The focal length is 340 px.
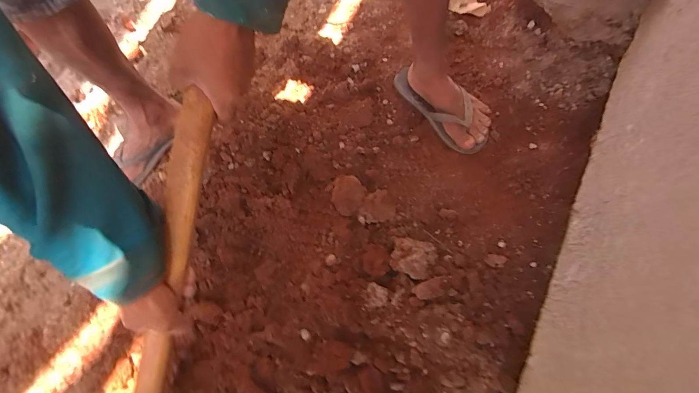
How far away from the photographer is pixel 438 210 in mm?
678

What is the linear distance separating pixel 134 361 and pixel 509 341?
2.301 ft

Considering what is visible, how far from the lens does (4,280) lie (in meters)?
0.70

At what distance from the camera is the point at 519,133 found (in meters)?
0.73

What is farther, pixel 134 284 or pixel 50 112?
pixel 134 284

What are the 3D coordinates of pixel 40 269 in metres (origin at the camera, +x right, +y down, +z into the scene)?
(-0.641, 0.150, 0.706)

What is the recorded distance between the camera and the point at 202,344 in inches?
25.92

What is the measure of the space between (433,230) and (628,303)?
345 millimetres

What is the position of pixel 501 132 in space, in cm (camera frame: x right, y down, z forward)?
(33.2, -14.0, 74.2)

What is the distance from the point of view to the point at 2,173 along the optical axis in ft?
0.74

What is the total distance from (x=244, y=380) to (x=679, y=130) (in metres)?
0.72

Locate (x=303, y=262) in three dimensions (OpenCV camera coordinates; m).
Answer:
(-0.091, 0.130, 0.674)

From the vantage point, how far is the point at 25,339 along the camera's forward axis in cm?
65.8

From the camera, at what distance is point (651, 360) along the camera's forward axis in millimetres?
288

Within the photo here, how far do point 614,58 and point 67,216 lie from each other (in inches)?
33.89

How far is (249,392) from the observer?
23.39 inches

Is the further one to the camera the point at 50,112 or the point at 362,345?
the point at 362,345

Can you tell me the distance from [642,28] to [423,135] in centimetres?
40.2

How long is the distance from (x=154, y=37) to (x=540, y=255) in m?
1.03

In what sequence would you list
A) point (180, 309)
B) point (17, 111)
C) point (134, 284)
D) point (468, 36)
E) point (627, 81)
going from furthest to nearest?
point (468, 36) > point (627, 81) > point (180, 309) > point (134, 284) > point (17, 111)

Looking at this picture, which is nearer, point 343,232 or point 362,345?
point 362,345

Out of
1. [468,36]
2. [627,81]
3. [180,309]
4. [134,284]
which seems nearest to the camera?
[134,284]

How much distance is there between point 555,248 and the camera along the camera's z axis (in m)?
0.61
